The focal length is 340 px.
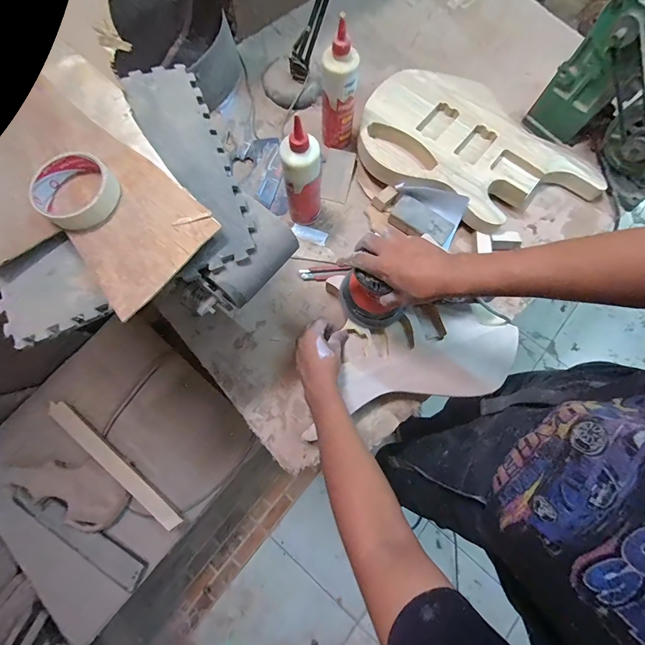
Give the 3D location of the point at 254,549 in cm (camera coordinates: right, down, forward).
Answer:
(-23.1, 77.2, 116.0)

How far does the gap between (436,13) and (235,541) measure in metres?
1.66

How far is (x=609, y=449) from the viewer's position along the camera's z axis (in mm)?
287

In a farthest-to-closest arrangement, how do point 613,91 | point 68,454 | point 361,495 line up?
point 68,454 → point 613,91 → point 361,495

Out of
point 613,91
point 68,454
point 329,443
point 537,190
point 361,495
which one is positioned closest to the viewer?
point 361,495

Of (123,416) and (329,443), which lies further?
(123,416)

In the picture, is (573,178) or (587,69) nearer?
(587,69)

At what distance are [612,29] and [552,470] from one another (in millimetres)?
702

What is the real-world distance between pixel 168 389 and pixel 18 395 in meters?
0.42

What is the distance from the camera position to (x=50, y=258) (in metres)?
0.39

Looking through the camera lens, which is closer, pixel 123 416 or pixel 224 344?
pixel 224 344

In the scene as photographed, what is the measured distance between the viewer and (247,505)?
118.1 cm

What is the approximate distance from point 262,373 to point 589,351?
4.403ft

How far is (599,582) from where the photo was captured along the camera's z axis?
0.750ft

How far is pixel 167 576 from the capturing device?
115.0cm

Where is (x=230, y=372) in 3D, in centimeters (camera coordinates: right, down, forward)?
(-16.6, 9.0, 61.4)

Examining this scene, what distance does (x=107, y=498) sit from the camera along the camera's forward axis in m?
0.86

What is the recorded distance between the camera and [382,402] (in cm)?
60.6

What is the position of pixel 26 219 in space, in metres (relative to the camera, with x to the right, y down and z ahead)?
(-0.336, -0.116, 0.386)

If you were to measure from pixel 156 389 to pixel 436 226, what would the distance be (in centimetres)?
91.5

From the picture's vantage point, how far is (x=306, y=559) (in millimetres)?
1160

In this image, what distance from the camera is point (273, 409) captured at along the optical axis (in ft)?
1.97

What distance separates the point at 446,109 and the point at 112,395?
3.681 feet
